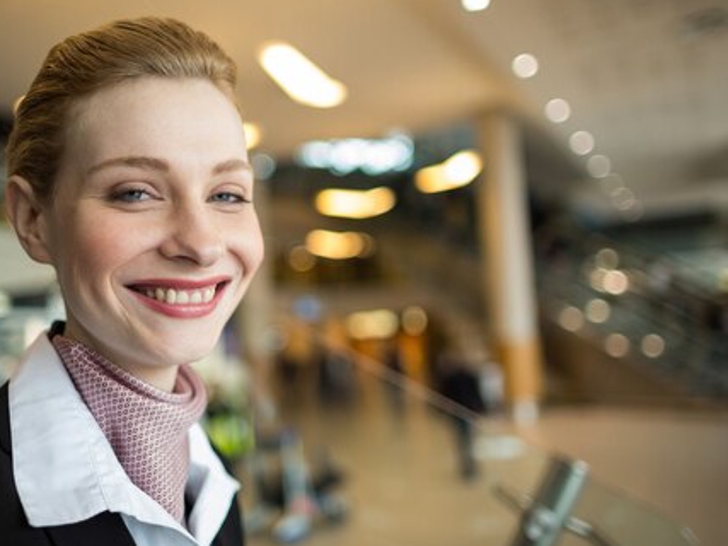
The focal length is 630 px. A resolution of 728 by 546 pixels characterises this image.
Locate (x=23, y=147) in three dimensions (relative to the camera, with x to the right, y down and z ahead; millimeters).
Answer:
(-514, -189, 915)

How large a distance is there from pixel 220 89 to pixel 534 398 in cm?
1122

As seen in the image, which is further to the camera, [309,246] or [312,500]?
[309,246]

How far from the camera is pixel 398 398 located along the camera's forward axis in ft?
14.7

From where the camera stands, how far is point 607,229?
1117cm

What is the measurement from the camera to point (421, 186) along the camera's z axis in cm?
1409

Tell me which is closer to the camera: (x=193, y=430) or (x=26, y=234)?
(x=26, y=234)

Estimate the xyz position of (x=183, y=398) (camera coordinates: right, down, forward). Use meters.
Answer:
(-0.29, 0.20, 0.98)

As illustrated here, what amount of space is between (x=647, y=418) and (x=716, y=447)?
97cm

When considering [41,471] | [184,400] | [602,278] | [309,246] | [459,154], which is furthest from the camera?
[309,246]

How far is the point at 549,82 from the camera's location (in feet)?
25.9

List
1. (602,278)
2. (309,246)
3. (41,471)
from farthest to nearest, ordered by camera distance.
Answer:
(309,246) → (602,278) → (41,471)

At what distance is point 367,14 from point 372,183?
3.70 meters

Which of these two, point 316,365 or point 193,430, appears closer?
point 193,430

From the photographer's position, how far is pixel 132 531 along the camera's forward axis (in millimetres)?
901

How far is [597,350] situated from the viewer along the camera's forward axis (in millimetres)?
9615

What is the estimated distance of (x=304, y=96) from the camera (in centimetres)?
156

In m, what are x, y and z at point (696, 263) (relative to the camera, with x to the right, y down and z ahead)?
(2.47, -0.07, 4.99)

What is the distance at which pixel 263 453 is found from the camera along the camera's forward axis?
5.51 meters

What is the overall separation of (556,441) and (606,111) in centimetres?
415

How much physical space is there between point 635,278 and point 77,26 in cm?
693

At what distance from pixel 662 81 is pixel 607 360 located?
3466mm

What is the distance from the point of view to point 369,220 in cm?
1731
